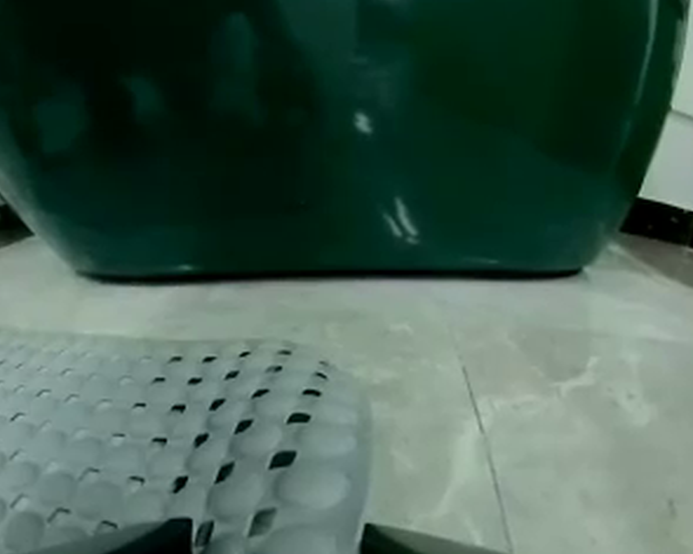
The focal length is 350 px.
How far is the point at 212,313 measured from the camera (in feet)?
1.017

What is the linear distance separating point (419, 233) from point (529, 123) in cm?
14.5

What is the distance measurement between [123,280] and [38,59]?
26.2 cm

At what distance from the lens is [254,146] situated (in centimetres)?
30.4

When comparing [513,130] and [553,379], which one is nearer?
[553,379]

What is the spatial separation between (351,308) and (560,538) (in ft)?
0.783

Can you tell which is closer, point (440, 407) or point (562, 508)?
point (562, 508)

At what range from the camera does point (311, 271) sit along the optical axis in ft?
1.282

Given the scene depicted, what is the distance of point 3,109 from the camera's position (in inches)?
9.59

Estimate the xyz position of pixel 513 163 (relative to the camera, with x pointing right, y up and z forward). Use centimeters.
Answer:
(15.7, 10.9, 33.2)

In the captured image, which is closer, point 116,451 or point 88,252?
point 116,451

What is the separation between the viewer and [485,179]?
13.40 inches

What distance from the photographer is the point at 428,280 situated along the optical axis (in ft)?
1.310

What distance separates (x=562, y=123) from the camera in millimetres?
313

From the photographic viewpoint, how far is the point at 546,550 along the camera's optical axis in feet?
0.386

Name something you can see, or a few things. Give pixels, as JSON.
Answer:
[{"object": "tub", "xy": [283, 19]}]

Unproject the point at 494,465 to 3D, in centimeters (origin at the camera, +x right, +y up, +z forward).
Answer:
(7.9, -9.2, 16.2)

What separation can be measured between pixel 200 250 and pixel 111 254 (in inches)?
4.45
